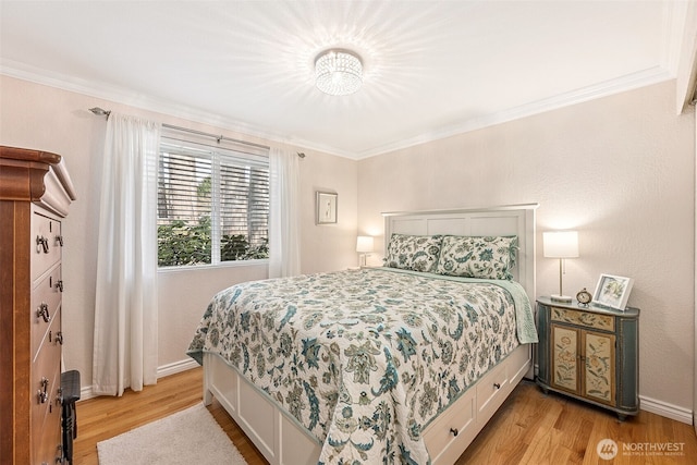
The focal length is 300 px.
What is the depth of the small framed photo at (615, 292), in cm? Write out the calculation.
Opposite edges: (595, 287), (629, 295)
Real span ≈ 25.8 cm
Apparent span = √((629 - 595)² + (295 - 287)²) = 35 px
Depth = focal length · real span / apparent span = 300 · 25.8 / 35 = 221.1 cm
